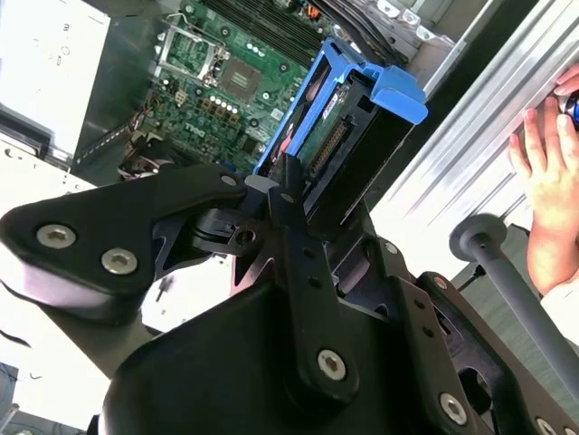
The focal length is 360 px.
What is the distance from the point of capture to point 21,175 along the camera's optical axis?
0.323m

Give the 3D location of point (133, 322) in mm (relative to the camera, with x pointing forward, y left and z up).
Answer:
(71, 31, -21)

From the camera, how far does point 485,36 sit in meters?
0.250

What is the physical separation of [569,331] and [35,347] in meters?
0.745

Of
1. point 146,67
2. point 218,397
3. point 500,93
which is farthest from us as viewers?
point 500,93

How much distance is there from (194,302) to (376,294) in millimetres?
571

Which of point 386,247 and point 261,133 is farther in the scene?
point 261,133

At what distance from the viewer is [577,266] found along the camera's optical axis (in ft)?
1.847

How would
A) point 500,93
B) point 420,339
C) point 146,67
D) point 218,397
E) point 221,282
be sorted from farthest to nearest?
1. point 221,282
2. point 500,93
3. point 146,67
4. point 420,339
5. point 218,397

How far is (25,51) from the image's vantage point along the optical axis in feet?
0.922

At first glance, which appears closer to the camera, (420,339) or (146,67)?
(420,339)

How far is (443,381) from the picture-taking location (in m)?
0.073

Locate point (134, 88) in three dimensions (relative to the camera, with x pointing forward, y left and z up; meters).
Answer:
(0.390, 0.169, 0.139)

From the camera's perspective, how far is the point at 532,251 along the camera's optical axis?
571 millimetres

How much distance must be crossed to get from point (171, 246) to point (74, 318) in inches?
1.35

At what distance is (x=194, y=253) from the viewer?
105 millimetres

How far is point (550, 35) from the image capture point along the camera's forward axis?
0.399 m

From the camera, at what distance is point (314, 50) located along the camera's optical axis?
39.6cm

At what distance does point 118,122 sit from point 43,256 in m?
0.380

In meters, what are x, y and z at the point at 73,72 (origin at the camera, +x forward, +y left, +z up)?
(0.288, 0.175, 0.116)

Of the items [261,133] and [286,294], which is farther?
[261,133]

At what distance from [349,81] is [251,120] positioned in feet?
1.053

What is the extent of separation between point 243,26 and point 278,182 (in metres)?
0.321
